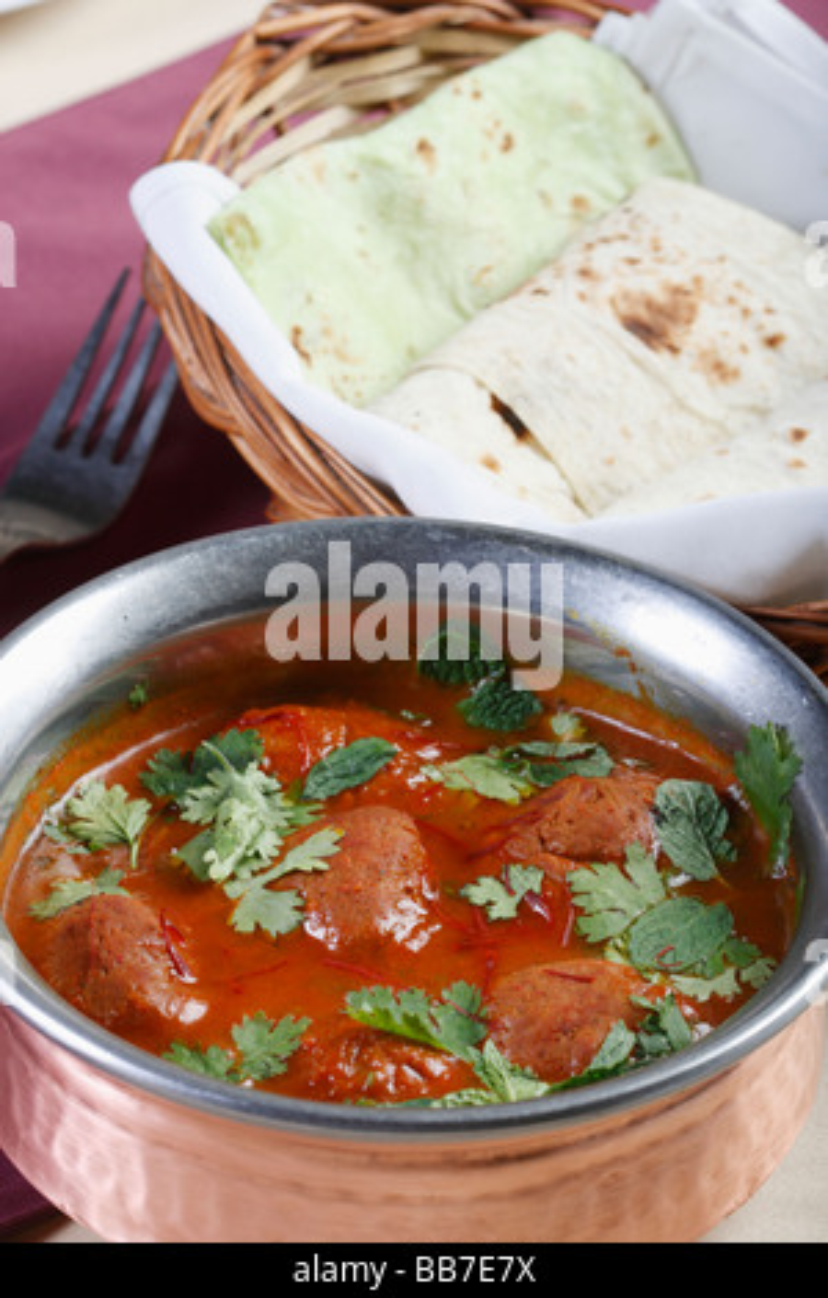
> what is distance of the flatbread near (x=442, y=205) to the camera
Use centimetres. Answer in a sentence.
The camera depth at the flatbread near (x=442, y=205) is 78.2 cm.
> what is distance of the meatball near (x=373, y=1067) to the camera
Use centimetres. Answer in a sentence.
The camera depth at the meatball near (x=373, y=1067) is 46.6 cm.
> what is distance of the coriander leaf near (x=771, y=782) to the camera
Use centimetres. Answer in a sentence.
The camera depth at the coriander leaf near (x=771, y=782) is 51.3 cm.
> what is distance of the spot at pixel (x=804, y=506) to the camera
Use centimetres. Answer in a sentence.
The camera depth at the spot at pixel (x=804, y=506) is 59.9 cm.
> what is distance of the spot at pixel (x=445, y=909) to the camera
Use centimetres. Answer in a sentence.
The camera depth at the spot at pixel (x=445, y=909) is 50.3 cm.
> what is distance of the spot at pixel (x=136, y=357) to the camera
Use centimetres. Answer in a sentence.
The camera depth at the spot at pixel (x=136, y=357) is 74.1 cm.
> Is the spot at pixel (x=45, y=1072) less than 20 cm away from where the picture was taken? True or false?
false
